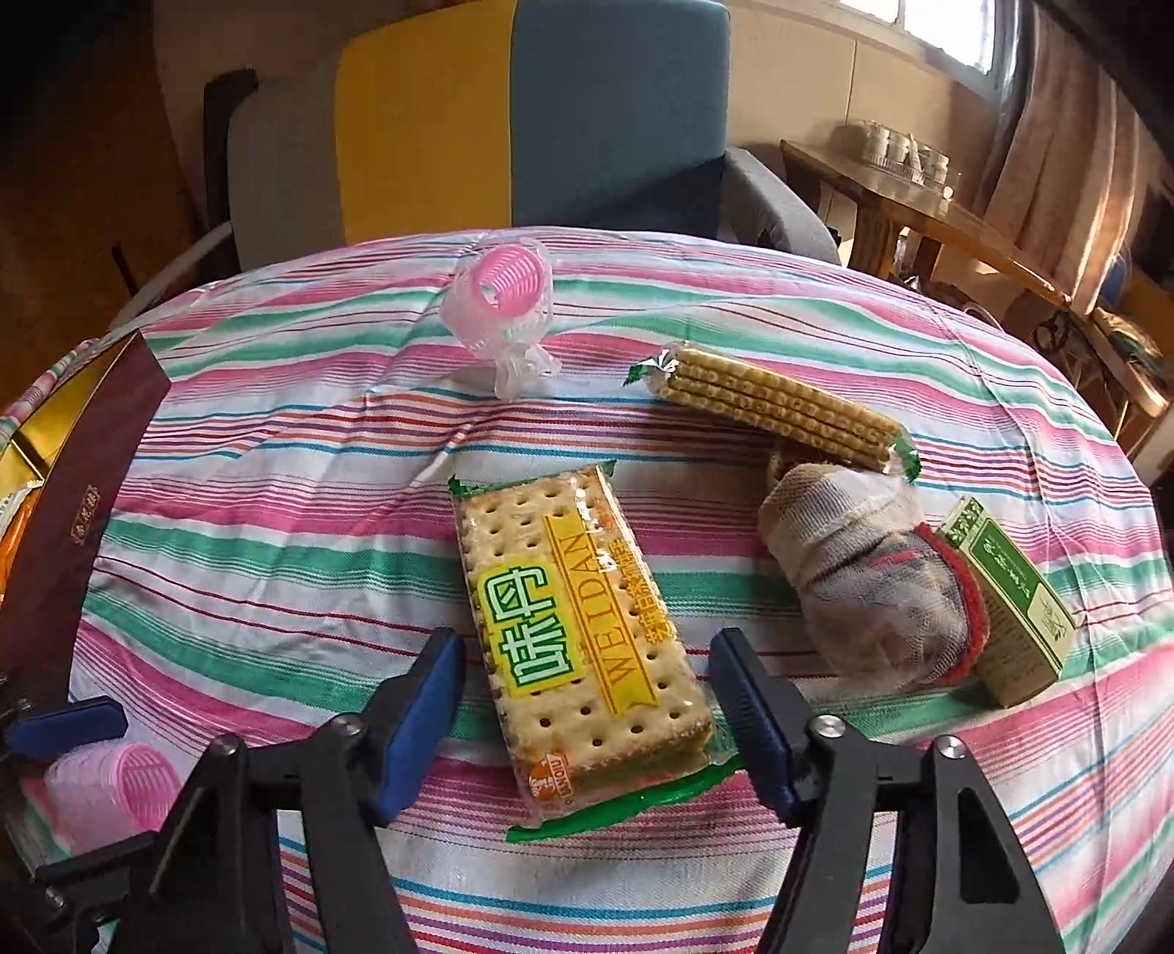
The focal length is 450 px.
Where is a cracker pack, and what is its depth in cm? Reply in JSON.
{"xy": [581, 644], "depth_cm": 10.4}
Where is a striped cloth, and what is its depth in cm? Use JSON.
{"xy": [293, 558], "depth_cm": 13.7}
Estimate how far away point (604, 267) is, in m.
0.24
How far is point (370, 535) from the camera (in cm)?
14.3
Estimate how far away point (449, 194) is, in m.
0.66
